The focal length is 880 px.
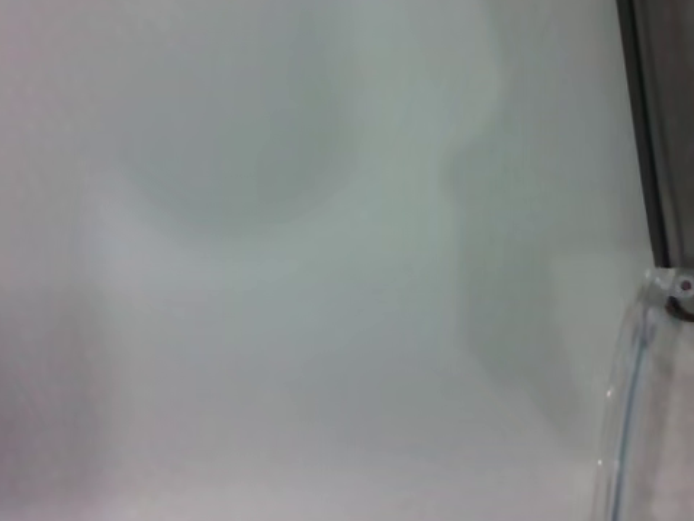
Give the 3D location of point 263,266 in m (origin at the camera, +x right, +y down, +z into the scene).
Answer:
(-0.024, 0.002, 0.254)

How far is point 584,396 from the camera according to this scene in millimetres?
233

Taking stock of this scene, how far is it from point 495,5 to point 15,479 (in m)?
0.19

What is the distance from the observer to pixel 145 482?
0.25 meters

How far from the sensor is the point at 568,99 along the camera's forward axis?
24.3cm

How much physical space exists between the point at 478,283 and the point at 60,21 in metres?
0.15

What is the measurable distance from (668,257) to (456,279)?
56 mm

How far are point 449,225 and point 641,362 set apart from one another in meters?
0.06

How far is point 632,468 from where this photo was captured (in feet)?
0.75

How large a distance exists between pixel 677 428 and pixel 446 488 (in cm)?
6.2

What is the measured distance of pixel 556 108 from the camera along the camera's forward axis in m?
0.24

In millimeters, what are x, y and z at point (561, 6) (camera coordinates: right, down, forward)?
(61, -72, 246)

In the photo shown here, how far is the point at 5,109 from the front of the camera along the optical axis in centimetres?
27.3

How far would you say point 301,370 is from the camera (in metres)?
0.25

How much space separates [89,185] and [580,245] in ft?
0.47

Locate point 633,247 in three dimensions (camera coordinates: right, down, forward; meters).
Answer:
(0.078, -0.004, 0.235)

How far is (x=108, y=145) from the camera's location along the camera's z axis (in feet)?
0.87

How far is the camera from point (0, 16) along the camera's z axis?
10.90 inches
